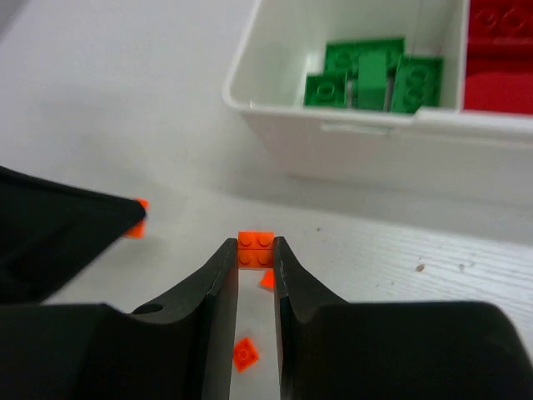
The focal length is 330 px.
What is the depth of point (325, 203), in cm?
24.1
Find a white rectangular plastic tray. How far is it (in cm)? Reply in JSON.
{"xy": [448, 150], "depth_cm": 16.3}
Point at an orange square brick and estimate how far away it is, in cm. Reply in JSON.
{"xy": [245, 353], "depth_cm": 21.2}
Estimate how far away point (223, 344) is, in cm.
8.7
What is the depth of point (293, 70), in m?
0.263
